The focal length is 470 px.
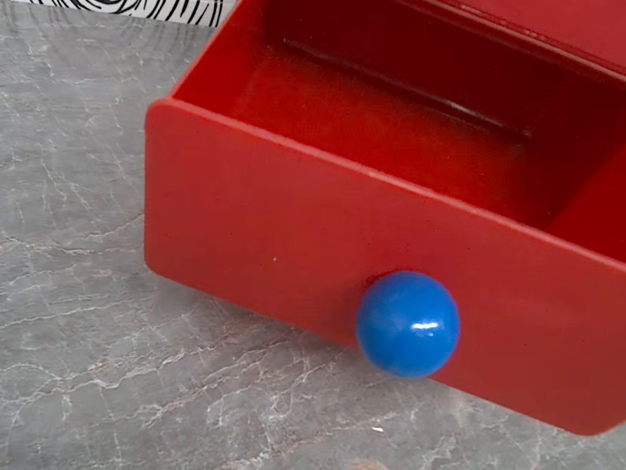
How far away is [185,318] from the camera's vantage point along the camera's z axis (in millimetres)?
253

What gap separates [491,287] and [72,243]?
8.82 inches

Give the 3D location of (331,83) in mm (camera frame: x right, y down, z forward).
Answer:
(7, -72, 265)

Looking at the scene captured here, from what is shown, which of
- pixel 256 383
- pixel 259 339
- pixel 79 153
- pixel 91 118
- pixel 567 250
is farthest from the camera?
pixel 91 118

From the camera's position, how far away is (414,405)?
0.870 feet

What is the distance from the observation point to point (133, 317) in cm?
24.1

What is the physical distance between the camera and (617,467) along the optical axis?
0.284 metres

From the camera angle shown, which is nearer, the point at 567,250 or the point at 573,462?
the point at 567,250

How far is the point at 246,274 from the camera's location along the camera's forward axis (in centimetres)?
15.9

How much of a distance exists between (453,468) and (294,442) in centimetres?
8.6

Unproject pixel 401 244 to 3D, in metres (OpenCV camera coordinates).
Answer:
(0.024, 0.004, 0.143)

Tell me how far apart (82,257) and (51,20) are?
262 millimetres

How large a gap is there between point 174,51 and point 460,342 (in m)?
0.383

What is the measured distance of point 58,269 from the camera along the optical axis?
0.808 feet

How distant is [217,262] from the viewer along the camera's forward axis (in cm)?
15.8

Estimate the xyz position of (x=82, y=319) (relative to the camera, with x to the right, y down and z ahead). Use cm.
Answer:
(-12.2, 4.2, 23.1)

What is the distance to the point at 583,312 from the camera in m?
0.146

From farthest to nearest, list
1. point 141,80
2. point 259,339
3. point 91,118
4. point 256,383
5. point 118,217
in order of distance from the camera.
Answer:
1. point 141,80
2. point 91,118
3. point 118,217
4. point 259,339
5. point 256,383

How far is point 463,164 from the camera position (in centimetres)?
25.8

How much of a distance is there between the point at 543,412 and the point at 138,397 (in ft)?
0.557

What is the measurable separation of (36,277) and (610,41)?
268mm

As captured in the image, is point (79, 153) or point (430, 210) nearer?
point (430, 210)

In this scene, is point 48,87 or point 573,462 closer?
point 573,462
